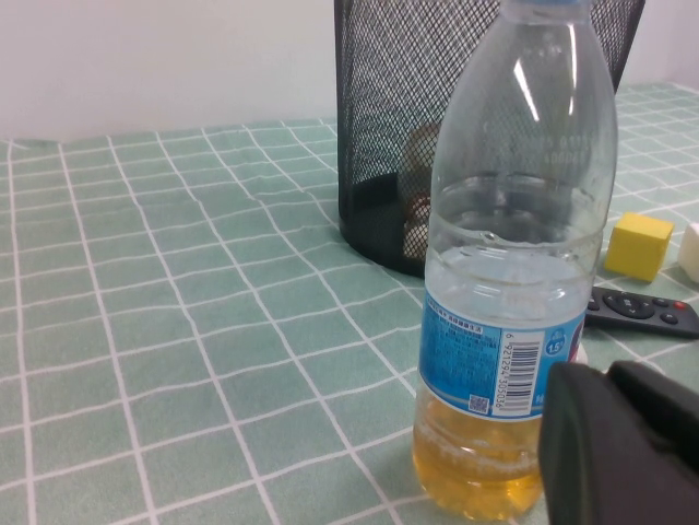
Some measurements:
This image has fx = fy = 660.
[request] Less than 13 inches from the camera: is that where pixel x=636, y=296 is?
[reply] no
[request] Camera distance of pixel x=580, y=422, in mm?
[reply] about 90 millimeters
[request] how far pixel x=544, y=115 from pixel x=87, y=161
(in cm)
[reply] about 52.2 centimeters
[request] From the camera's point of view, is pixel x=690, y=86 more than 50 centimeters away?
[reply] yes
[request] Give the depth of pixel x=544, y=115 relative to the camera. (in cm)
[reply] about 20.4 centimeters
